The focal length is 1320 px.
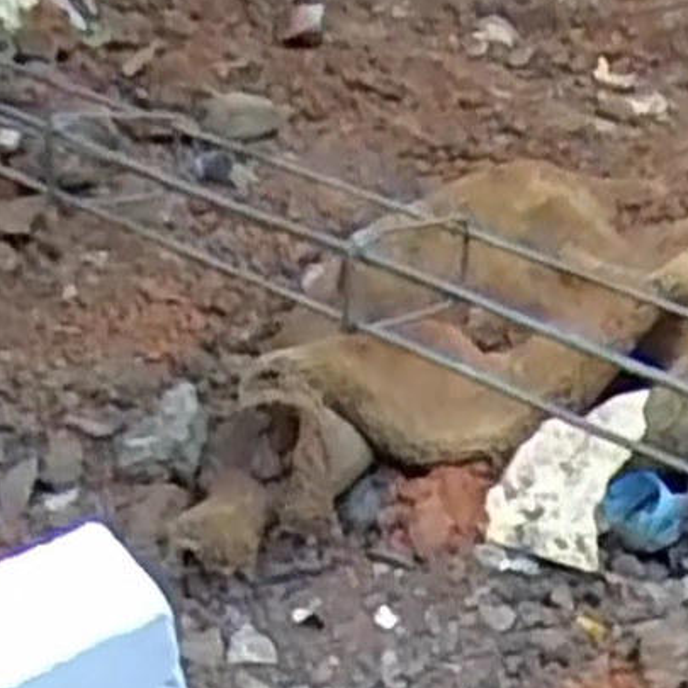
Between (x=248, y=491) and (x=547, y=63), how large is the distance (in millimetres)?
903

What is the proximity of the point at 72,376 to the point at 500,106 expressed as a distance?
64.5 cm

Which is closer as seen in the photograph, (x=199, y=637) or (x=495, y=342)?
(x=199, y=637)

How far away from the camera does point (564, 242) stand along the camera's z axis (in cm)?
123.9

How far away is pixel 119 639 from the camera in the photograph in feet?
2.10

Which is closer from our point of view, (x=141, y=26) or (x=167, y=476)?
(x=167, y=476)

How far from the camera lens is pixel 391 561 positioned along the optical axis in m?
0.93

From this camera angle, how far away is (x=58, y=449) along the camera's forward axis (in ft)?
3.53

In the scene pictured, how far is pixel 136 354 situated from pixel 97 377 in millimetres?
38

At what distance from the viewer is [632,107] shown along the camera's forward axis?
1.55 metres

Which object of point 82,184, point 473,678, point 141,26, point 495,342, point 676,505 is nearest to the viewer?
point 473,678

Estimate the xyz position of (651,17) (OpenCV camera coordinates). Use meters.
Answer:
(0.410, -0.436, 1.730)

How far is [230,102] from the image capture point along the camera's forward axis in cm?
151.8

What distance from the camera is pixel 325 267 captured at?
1.22m

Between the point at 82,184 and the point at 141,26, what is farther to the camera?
the point at 141,26

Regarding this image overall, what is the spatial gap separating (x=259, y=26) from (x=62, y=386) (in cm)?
77.9

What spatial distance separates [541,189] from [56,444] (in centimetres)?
51.3

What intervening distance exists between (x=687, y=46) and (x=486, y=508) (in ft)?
3.17

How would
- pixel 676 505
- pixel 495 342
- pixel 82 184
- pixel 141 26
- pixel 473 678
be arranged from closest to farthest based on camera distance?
pixel 473 678 < pixel 676 505 < pixel 495 342 < pixel 82 184 < pixel 141 26

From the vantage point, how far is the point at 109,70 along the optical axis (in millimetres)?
1539

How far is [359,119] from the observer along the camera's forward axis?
1511 mm

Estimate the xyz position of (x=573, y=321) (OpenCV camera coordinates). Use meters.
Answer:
(0.213, -0.021, 1.212)

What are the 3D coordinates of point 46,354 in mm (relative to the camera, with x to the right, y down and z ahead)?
(-252, 9, 1173)
